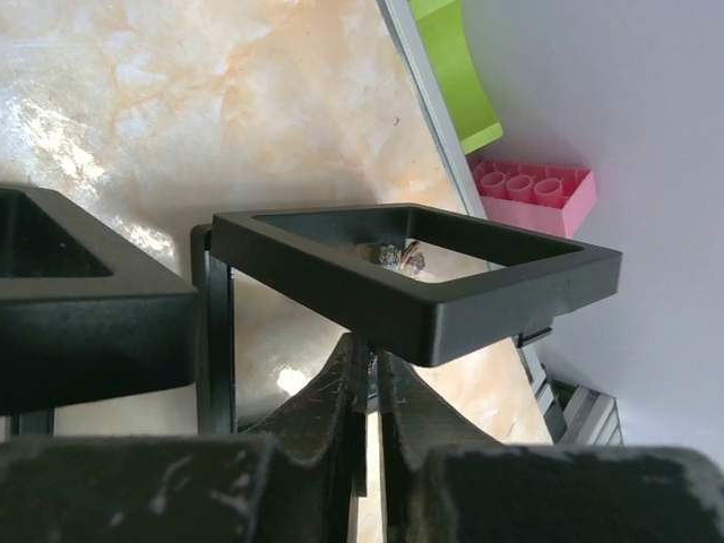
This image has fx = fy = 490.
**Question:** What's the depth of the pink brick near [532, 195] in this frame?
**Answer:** 9.7 in

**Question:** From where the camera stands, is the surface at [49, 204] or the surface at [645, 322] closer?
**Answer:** the surface at [49, 204]

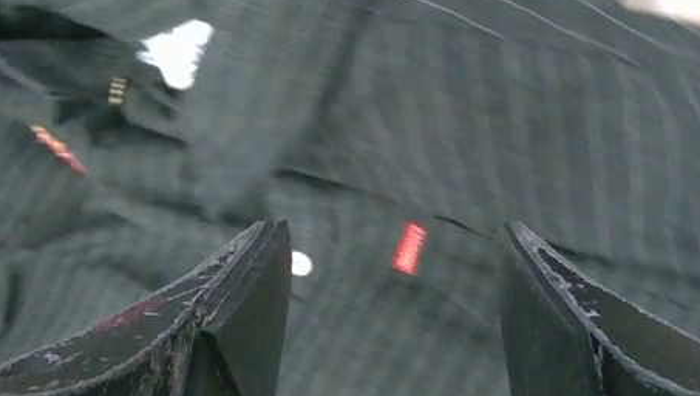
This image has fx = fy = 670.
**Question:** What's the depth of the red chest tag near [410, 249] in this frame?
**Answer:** 11.1 in

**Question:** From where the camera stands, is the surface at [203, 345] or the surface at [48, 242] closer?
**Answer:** the surface at [203, 345]

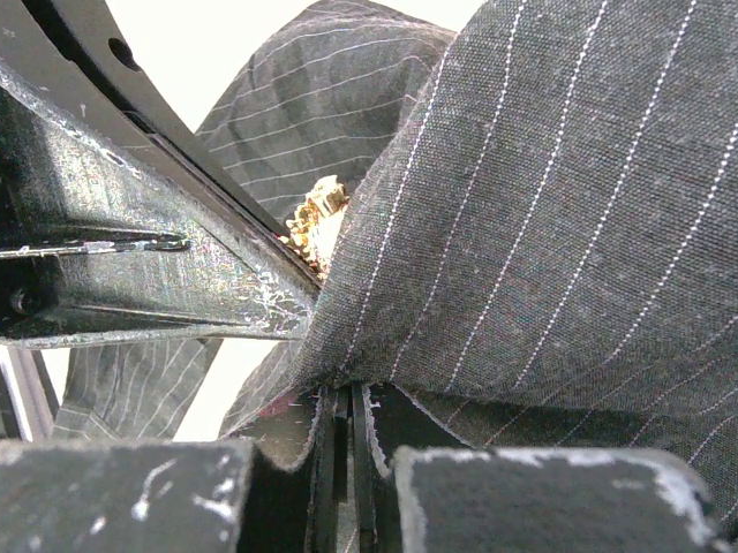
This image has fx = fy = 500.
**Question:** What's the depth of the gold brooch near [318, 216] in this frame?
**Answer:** 4.5 in

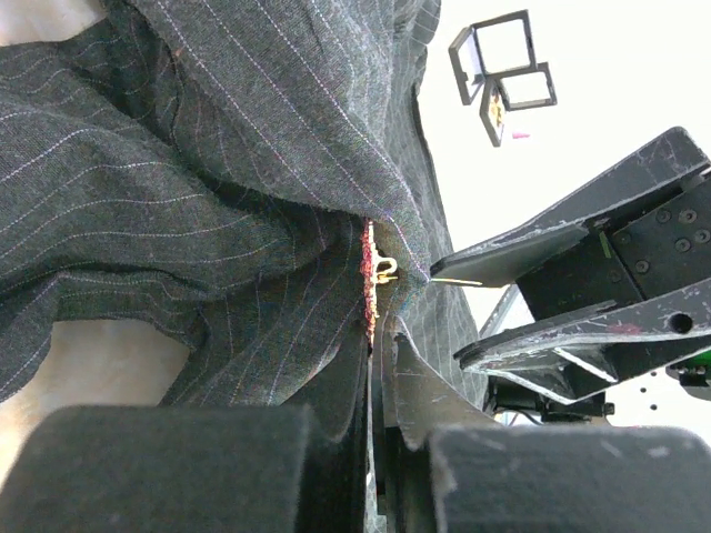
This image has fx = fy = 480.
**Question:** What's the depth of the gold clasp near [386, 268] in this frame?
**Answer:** 6.0 in

